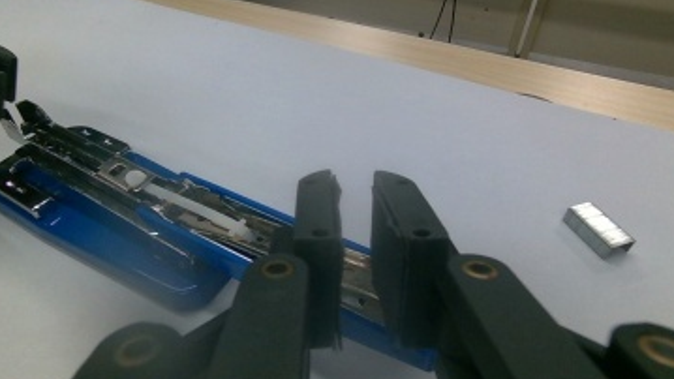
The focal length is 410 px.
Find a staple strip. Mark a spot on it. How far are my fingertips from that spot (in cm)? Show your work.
Where the fingertips would meet: at (348, 203), depth ≈ 11.2 cm
Staple strip: at (601, 231), depth ≈ 16.8 cm
Forward = object depth - fingertip depth = 16.8 - 11.2 = 5.6 cm
Right of the fingertips ≈ 11.0 cm
Down from the fingertips ≈ 1.5 cm
Total distance = √(forward² + right² + down²) = √(5.6² + 11.0² + 1.5²) = 12.4 cm
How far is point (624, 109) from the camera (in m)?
0.287
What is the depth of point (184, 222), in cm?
14.4
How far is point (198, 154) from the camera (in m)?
0.224
